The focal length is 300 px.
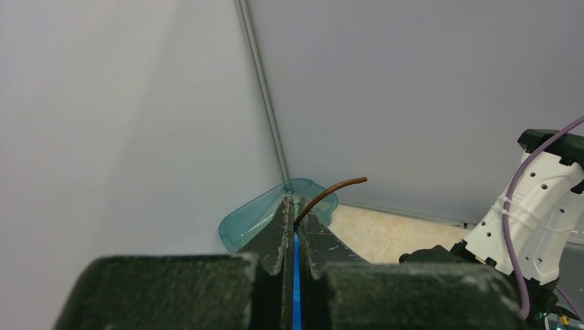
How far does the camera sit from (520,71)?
65.2 centimetres

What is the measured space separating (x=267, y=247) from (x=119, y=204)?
2.317 ft

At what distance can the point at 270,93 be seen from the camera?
1035 mm

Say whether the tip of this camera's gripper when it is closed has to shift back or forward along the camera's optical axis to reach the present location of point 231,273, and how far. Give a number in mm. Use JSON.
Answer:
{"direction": "back", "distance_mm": 117}

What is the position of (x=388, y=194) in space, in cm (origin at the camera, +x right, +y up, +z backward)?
(31.1, -9.9, -100.6)

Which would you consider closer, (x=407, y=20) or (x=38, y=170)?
(x=38, y=170)

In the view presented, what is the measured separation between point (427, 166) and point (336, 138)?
0.295 m

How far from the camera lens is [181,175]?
0.798 meters

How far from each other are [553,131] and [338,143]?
2.029 ft

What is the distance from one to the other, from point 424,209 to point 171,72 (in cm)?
85.1

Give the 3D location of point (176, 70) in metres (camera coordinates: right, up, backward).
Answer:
(-0.306, 0.241, -0.753)

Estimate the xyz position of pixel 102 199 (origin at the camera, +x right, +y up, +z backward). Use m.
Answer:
(-0.419, -0.074, -0.637)

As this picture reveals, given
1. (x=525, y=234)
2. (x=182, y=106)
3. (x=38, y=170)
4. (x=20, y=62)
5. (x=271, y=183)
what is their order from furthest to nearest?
(x=271, y=183), (x=182, y=106), (x=38, y=170), (x=20, y=62), (x=525, y=234)

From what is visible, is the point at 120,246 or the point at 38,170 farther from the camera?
the point at 120,246

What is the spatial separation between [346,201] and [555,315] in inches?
24.02

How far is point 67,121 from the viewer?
568 millimetres

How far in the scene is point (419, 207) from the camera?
0.972 meters

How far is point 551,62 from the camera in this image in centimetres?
61.9

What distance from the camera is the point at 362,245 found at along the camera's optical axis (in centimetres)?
87.0

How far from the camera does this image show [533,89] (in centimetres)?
65.8

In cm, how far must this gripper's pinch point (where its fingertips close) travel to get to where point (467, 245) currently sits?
40.8

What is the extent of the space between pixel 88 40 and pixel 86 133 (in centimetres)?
18.3

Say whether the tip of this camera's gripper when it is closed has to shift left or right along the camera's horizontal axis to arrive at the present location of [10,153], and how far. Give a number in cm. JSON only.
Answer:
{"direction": "left", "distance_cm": 49.0}

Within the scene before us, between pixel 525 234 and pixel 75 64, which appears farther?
pixel 75 64

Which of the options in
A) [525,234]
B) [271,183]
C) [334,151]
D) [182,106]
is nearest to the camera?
[525,234]

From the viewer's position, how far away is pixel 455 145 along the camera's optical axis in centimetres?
80.8

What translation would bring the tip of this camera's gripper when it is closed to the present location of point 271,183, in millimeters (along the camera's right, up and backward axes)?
(-97, -51, -1006)
